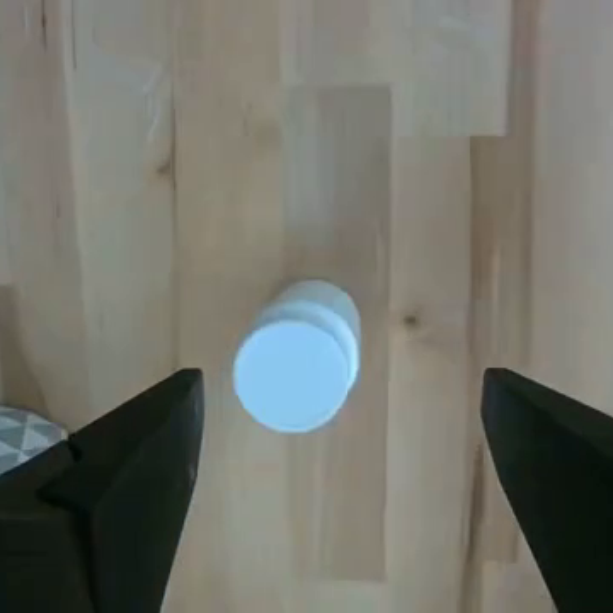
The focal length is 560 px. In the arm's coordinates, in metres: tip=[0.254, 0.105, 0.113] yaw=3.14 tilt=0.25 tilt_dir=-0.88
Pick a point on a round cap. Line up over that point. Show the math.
Round cap: pixel (293, 368)
Where the gripper would land: (376, 301)
Offset right in the image ≈ -0.022 m
Offset up in the image ≈ -0.010 m
Image right, in the arm's axes = (cos(yaw), sin(yaw)) = (cos(3.14), sin(3.14)) = (-1.000, 0.002)
Image up, in the arm's axes = (-sin(yaw), cos(yaw)) = (-0.002, -1.000)
Move = offset right * image right + offset up * image up = -0.022 * (-1.000, 0.002) + (-0.010) * (-0.002, -1.000) = (0.022, 0.010) m
New position = tip + move = (0.254, 0.105) + (0.022, 0.010) = (0.276, 0.115) m
Distance to move = sqrt(0.022^2 + 0.010^2) = 0.024 m
Lined up before the move (within 0.02 m)? 0.024 >= 0.02, so no
